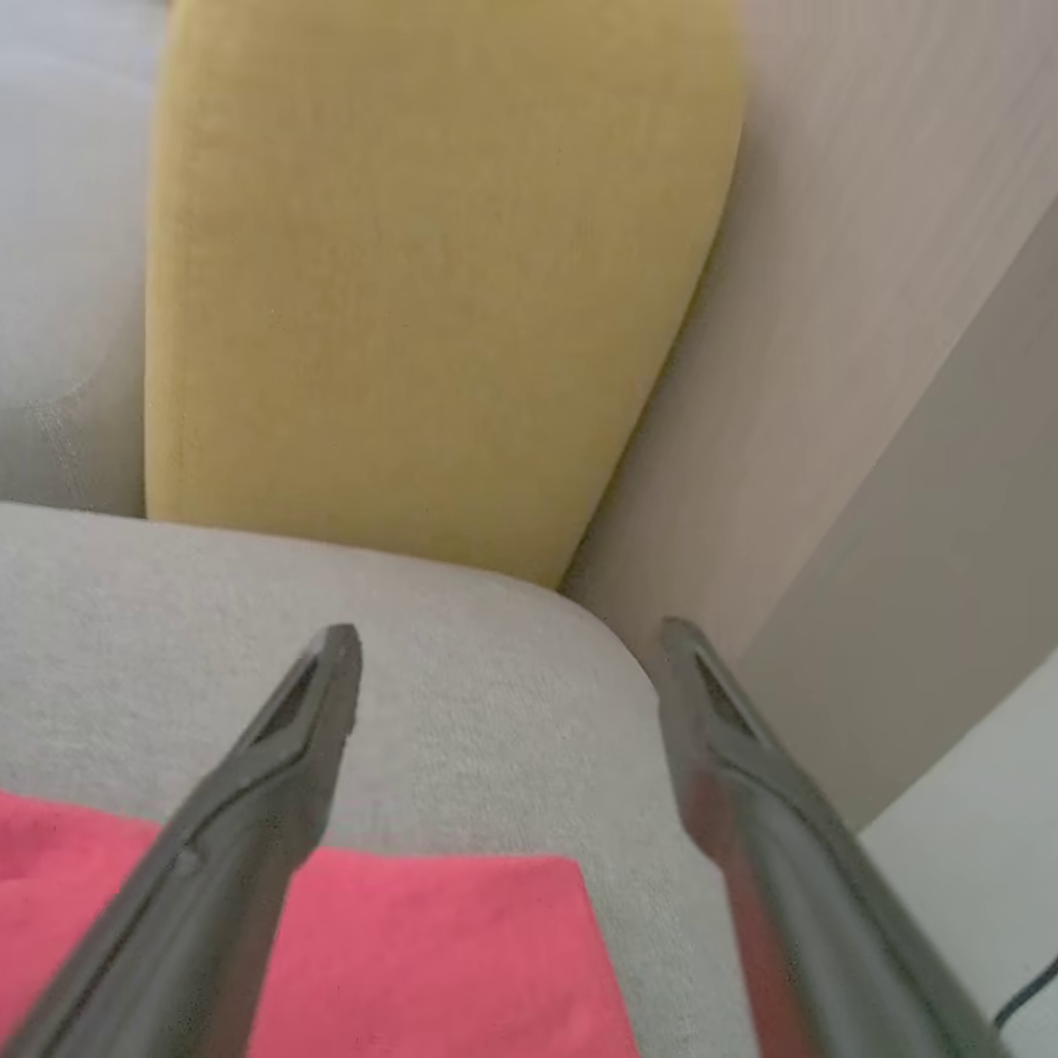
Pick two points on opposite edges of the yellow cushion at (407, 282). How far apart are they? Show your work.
Physical span: about 29.7 cm
Edge pixels: (148, 272), (689, 293)
Span in pixels = sqrt((689 - 148)^2 + (293 - 272)^2) = 541 px
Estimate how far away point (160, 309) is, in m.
0.391
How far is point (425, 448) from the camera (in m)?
0.439
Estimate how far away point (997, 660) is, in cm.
46.4
